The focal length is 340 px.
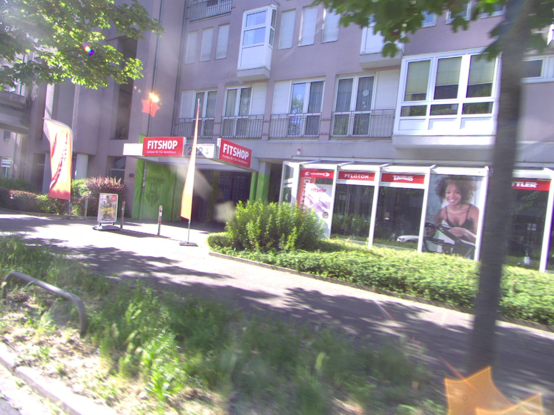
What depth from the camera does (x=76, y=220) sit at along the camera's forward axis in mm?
12631

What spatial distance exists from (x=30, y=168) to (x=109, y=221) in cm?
1338

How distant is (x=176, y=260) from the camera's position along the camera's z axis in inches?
280

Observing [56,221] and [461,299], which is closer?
[461,299]

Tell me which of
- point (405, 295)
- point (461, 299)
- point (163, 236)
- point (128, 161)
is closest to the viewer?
point (461, 299)

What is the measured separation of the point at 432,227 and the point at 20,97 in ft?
75.6

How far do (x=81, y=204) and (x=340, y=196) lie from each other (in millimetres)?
13272

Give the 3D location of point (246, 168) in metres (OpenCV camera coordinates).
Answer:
(-1.24, -1.49, 13.80)

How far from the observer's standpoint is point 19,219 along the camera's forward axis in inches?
445

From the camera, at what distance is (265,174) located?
572 inches

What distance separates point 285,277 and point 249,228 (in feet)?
5.27

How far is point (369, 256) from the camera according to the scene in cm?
681

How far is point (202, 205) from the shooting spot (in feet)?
62.5

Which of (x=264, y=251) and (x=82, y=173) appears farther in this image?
(x=82, y=173)

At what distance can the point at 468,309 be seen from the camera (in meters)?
5.47

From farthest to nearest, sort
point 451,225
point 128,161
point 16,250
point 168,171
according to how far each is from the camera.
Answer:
point 168,171
point 128,161
point 451,225
point 16,250

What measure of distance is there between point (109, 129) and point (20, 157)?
13429 millimetres

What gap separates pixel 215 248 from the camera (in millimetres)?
8252

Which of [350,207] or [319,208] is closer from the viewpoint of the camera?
[319,208]

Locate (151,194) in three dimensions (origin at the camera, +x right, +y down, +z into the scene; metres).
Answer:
(-6.02, -0.59, 16.17)

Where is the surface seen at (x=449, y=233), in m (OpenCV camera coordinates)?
(4.64, 0.67, 9.31)

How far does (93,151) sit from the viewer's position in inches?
661

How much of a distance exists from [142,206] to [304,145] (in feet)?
26.0
